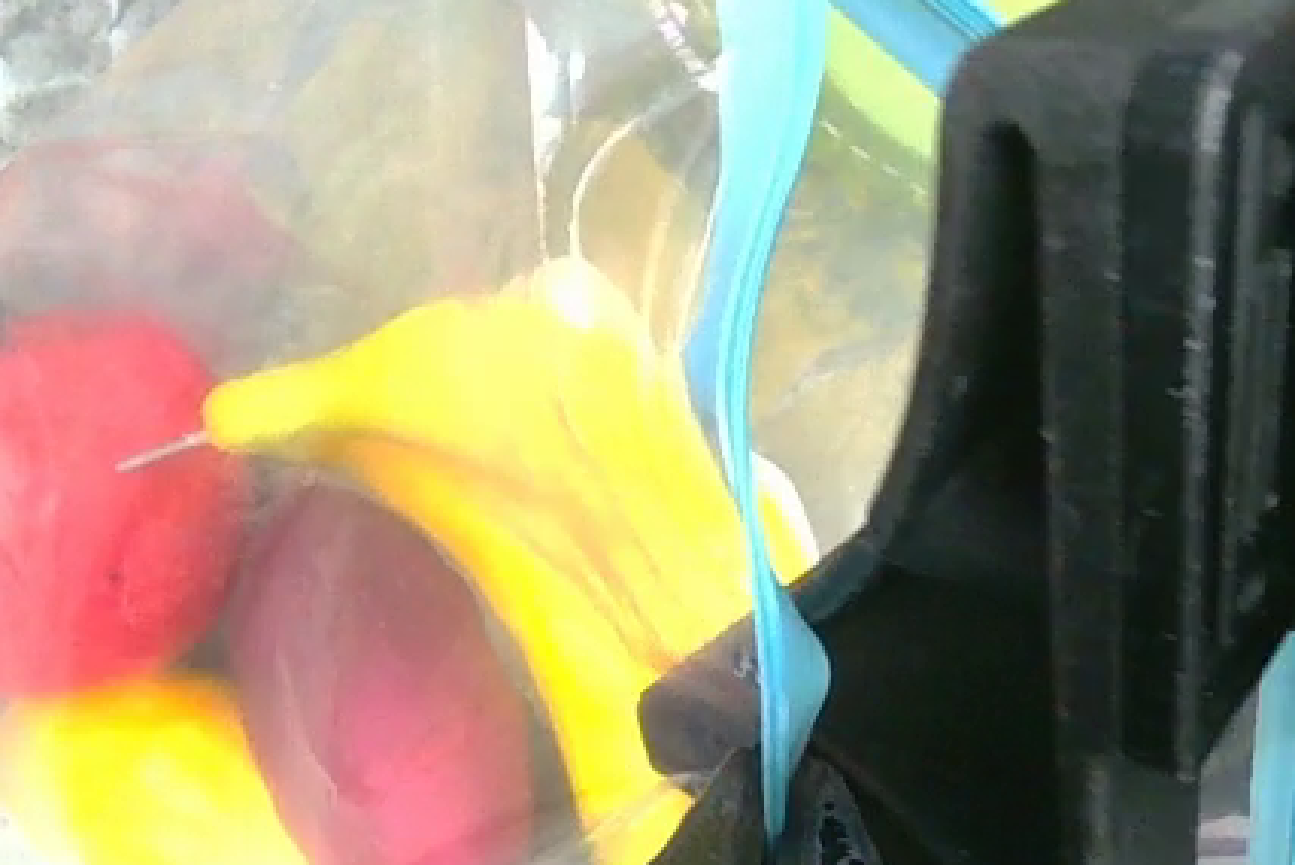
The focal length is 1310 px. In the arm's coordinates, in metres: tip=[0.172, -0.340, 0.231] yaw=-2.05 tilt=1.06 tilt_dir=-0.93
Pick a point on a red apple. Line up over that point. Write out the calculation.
Red apple: at (22, 559)
Going straight down, the gripper lands at: (792, 781)
Offset right in the picture ≈ -0.058 m
Offset up in the picture ≈ 0.032 m
Picture right, in the arm's axes = (cos(yaw), sin(yaw)) = (cos(-2.05), sin(-2.05)) = (-0.461, -0.887)
Picture up, in the arm's axes = (-sin(yaw), cos(yaw)) = (0.887, -0.461)
Move = offset right × picture right + offset up × picture up = -0.058 × (-0.461, -0.887) + 0.032 × (0.887, -0.461) = (0.055, 0.037) m
Target = tip + move = (0.172, -0.340) + (0.055, 0.037) = (0.227, -0.303) m
Distance to move = √(0.055² + 0.037²) = 0.066 m
Already lined up (within 0.02 m)? 0.066 ≥ 0.02, so no
